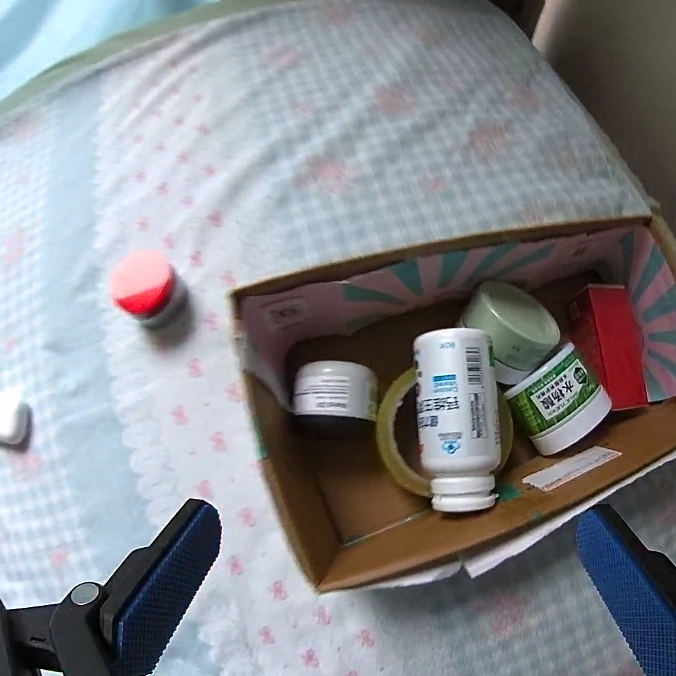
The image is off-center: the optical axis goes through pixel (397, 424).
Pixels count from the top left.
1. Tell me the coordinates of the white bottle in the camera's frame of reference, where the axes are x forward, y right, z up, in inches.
(9.6, 1.3, 0.3)
